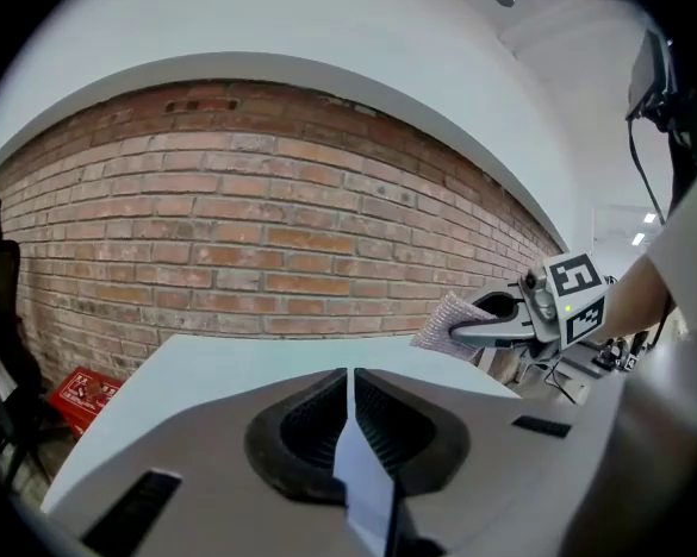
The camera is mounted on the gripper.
**Question:** How far away does the spot at (336, 264) sit from the point where this was shot? Round it.
**Answer:** 47 cm

**Question:** How far away does the spot at (479, 267) sit from the point where this was shot? Round it.
**Answer:** 68 cm

**Question:** How far away does the spot at (397, 133) sit from the point where this was shot? Round it.
**Answer:** 46 cm

**Question:** How far away does the spot at (375, 133) sit from the point where this was shot? Round it.
**Answer:** 44 cm

**Question:** How far away does the spot at (411, 139) sit from the point where this was shot? Round it.
**Answer:** 48 cm

**Question:** How far away does the spot at (187, 286) sit from the point where this was shot? Round it.
**Answer:** 36 cm

**Question:** Please compute the straight-line distance between the spot at (375, 133) and the spot at (336, 264). Round it.
**Answer:** 40 cm

**Question:** Estimate how far from the lens the spot at (418, 344) is. Round it.
**Answer:** 22 cm

